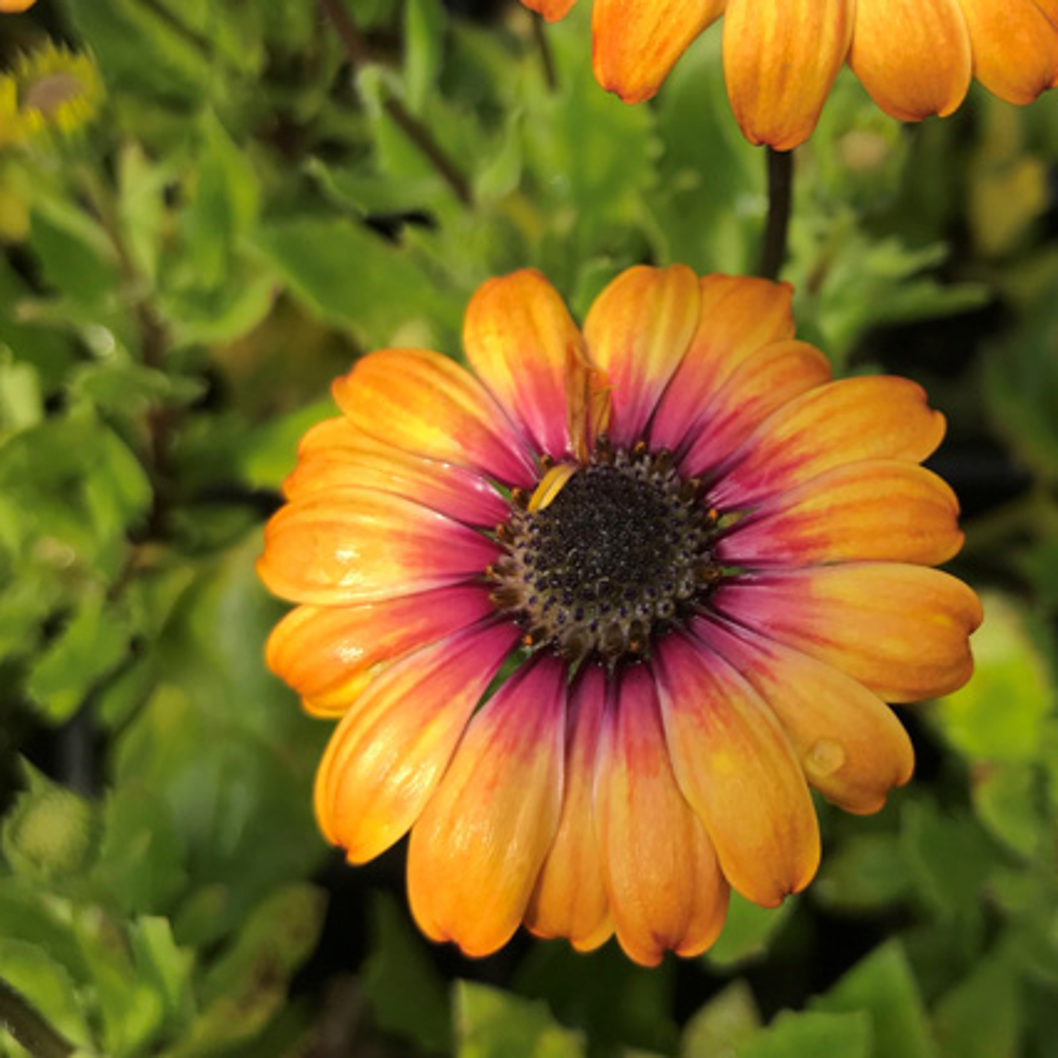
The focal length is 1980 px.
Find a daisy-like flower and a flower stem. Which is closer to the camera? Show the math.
Daisy-like flower: at (614, 609), depth ≈ 16.8 cm
Flower stem: at (346, 21), depth ≈ 20.2 cm
Compare the depths: 16.8 < 20.2
Closer: daisy-like flower
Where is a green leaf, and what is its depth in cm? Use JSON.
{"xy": [999, 691], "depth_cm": 23.0}
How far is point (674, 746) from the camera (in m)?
0.16
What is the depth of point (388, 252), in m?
0.23
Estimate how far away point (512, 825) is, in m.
0.15
